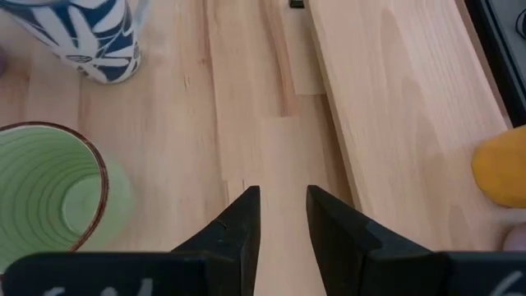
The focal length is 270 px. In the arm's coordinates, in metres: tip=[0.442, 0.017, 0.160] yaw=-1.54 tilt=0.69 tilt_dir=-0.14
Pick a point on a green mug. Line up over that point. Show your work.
Green mug: at (45, 189)
Where the gripper would land: (247, 221)
Error right in the picture ≈ -0.164 m
Error up in the picture ≈ 0.019 m
Picture right, in the arm's axes = (cos(yaw), sin(yaw)) = (cos(-1.54), sin(-1.54)) = (0.031, -1.000)
Picture up, in the arm's axes = (-sin(yaw), cos(yaw)) = (1.000, 0.031)
Move = error right · picture right + error up · picture up = -0.164 · (0.031, -1.000) + 0.019 · (1.000, 0.031) = (0.014, 0.165) m
Goal = tip + move = (0.442, 0.017) + (0.014, 0.165) = (0.456, 0.182) m
Distance to move = √(0.014² + 0.165²) = 0.166 m
Lined up before moving (within 0.02 m)? 0.166 ≥ 0.02, so no
